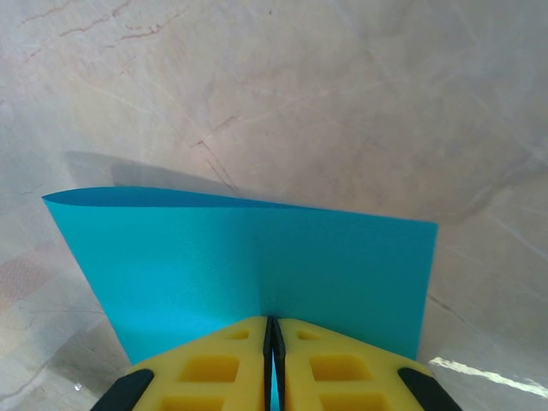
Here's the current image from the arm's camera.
Between the spot at (x=541, y=318) and the spot at (x=50, y=134), the one closer to the camera is the spot at (x=541, y=318).
The spot at (x=221, y=181) lies at roughly 77 mm from the camera.
As for the spot at (x=350, y=159) and the spot at (x=110, y=122), the farther away is the spot at (x=110, y=122).
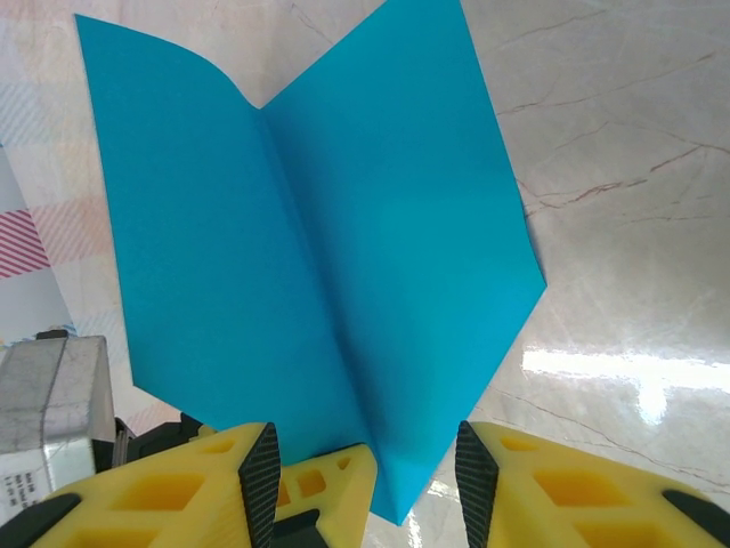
Between the spot at (x=728, y=372) and the spot at (x=470, y=414), the one closer to the camera is the spot at (x=728, y=372).
The spot at (x=439, y=496) lies at roughly 190 mm from the camera.
As for the spot at (x=679, y=54) and the spot at (x=43, y=82), the farther away is the spot at (x=43, y=82).
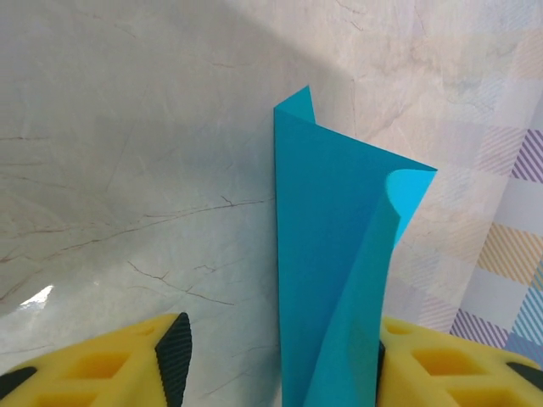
Between the spot at (x=168, y=154) and the spot at (x=355, y=42), the one closer to the camera is the spot at (x=168, y=154).
The spot at (x=474, y=39) lies at roughly 267 mm from the camera.
As for the spot at (x=489, y=47) and the spot at (x=64, y=306), the farther away is the spot at (x=489, y=47).
